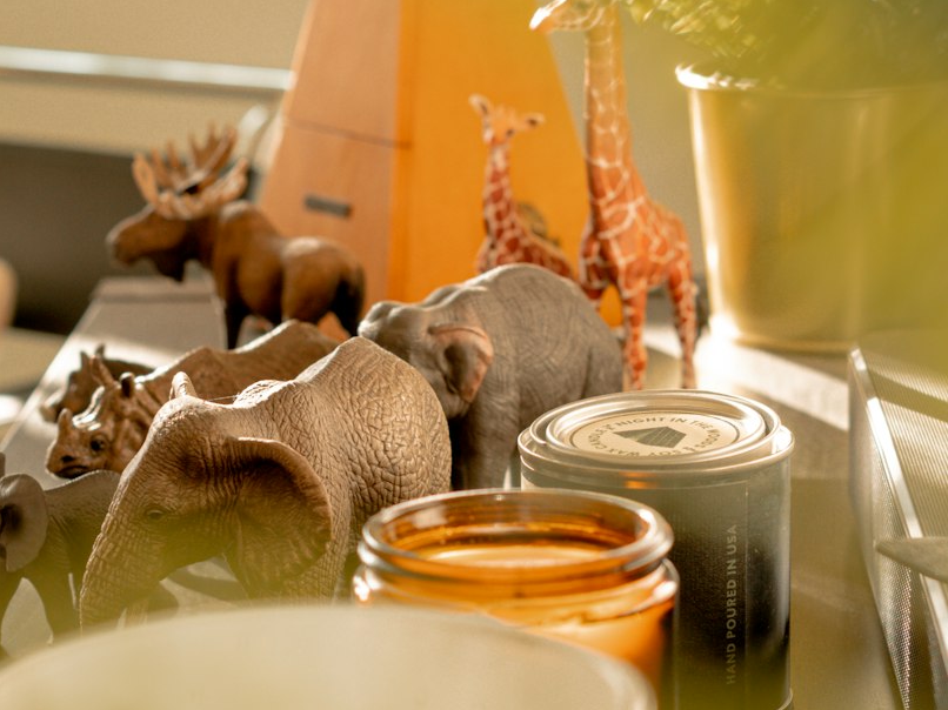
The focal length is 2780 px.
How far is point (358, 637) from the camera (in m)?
0.454
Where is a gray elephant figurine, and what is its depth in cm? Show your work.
Position in the image: (268, 481)
Opposite edges: (88, 564), (435, 402)
Apparent size = √((435 - 88)² + (564 - 402)²) = 383 px
True size ≈ 10.4 cm
Depth = focal length · true size / apparent size = 2780 · 10.4 / 383 = 75.5 cm
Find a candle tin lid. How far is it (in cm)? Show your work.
Position in the image: (660, 433)
Opposite edges: (521, 437), (789, 433)
Apparent size = √((789 - 521)² + (437 - 433)²) = 268 px
True size ≈ 7.3 cm
Depth = focal length · true size / apparent size = 2780 · 7.3 / 268 = 75.7 cm
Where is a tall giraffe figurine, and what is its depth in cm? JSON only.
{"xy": [615, 180], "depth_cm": 105.2}
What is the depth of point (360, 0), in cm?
117.2
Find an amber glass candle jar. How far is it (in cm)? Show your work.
Position in the image: (532, 567)
Opposite edges: (365, 534), (674, 596)
Apparent size = √((674 - 365)² + (596 - 534)²) = 315 px
True size ≈ 7.1 cm
Depth = focal length · true size / apparent size = 2780 · 7.1 / 315 = 62.7 cm
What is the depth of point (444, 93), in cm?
115.6
